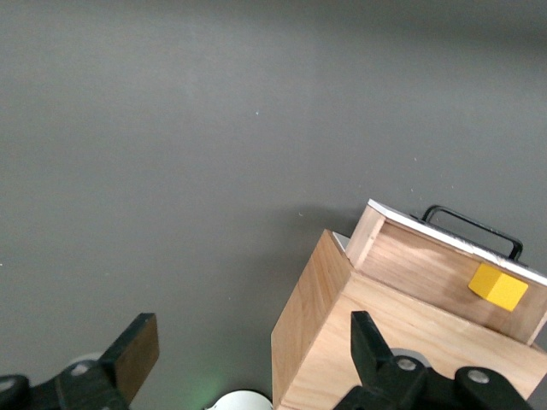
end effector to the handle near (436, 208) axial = 32 cm.
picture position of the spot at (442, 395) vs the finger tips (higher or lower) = Lower.
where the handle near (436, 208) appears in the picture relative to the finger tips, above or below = Above.
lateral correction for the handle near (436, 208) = Right.
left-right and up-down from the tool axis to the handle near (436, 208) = Right 24 cm / up 3 cm.
